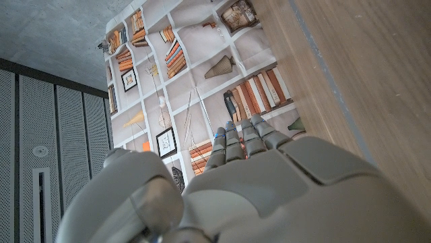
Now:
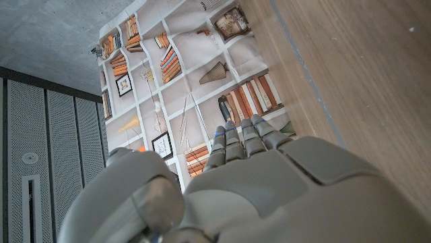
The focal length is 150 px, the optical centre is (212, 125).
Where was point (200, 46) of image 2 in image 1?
[205, 39]
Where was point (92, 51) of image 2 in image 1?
[99, 46]
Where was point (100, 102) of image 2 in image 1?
[107, 97]
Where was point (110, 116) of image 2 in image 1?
[116, 111]
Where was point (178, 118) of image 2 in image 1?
[183, 113]
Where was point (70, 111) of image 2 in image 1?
[78, 106]
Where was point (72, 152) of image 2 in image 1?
[80, 146]
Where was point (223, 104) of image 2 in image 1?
[229, 100]
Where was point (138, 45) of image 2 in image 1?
[143, 40]
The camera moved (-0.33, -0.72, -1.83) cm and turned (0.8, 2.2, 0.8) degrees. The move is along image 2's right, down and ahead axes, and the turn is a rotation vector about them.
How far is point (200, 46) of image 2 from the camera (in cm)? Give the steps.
Same point in image 1: (205, 39)
Lens distortion: small, but non-square pixels can throw off triangulation
Depth ≈ 67.1 cm
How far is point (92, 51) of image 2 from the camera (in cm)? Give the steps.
Same point in image 1: (99, 46)
Lens distortion: small, but non-square pixels can throw off triangulation
Depth ≈ 99.5 cm
